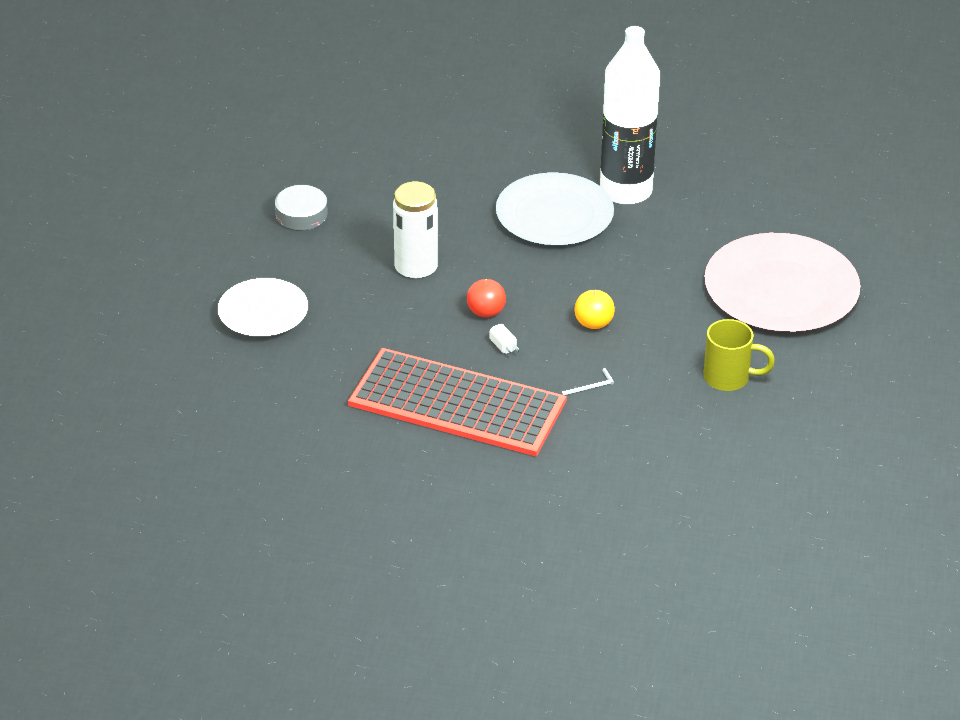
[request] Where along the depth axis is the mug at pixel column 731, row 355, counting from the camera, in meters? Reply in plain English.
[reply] Estimated at 3.59 metres.
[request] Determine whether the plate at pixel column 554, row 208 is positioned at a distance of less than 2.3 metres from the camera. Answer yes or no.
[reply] No
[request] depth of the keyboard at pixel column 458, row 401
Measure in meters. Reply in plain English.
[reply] Depth: 3.59 metres.
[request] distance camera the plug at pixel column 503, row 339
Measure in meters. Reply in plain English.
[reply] I'd say 3.68 metres.
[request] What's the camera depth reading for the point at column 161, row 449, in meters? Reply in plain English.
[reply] Looks like 3.53 metres.
